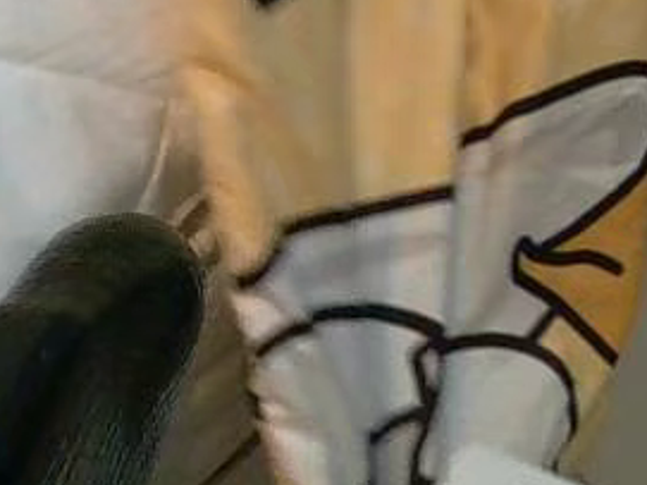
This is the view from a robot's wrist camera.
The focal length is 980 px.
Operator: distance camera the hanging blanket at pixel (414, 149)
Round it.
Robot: Approximately 35 centimetres.
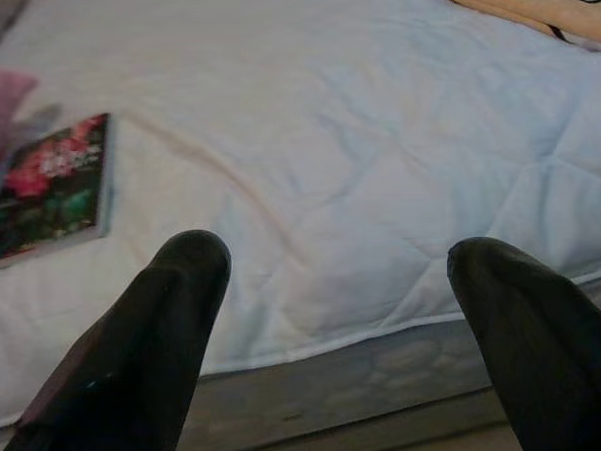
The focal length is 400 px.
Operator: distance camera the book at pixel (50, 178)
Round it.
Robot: Approximately 47 centimetres.
